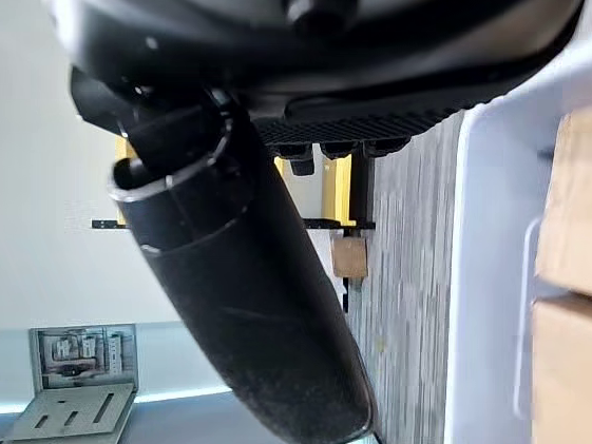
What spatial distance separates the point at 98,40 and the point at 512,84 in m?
0.073

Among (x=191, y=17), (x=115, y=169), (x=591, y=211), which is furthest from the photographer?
(x=591, y=211)

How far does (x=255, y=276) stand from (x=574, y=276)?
1.173 ft

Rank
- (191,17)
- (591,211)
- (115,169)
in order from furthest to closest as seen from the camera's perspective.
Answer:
(591,211) → (115,169) → (191,17)

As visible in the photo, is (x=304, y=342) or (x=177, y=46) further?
(x=304, y=342)

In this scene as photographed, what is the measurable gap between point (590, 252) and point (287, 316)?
343 millimetres

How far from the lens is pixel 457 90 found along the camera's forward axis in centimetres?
6.2

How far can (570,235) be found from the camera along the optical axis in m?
0.304

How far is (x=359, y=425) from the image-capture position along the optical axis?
0.099 metres

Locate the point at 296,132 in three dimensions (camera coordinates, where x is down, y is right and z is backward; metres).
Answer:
(-0.023, 0.000, -0.083)

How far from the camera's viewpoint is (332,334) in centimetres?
8.3

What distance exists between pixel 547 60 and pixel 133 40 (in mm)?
72

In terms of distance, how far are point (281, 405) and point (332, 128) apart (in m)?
0.074

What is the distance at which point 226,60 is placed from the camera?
0.053m

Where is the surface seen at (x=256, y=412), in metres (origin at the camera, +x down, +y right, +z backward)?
(0.054, -0.011, -0.090)

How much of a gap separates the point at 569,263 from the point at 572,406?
0.136 meters

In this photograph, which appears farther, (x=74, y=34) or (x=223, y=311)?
(x=223, y=311)

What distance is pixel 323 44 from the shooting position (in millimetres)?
51

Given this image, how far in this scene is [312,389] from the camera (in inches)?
3.33

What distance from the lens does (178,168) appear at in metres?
0.061

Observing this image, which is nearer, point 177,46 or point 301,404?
point 177,46

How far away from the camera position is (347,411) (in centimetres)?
9.4

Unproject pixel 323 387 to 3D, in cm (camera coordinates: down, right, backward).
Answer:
(4.4, 0.8, -8.5)
